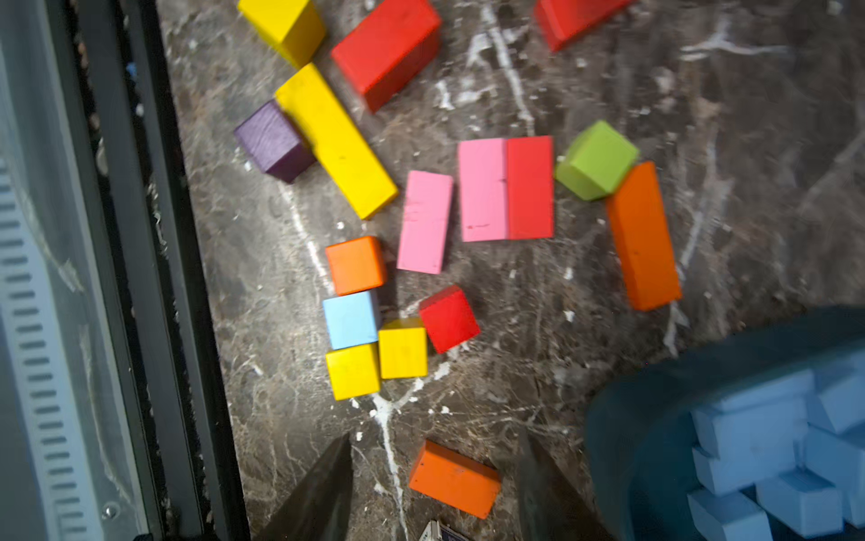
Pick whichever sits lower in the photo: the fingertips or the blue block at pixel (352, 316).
the fingertips
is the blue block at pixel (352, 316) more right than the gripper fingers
no
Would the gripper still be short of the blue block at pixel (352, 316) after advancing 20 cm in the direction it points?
no
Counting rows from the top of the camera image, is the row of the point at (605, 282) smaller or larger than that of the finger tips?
smaller
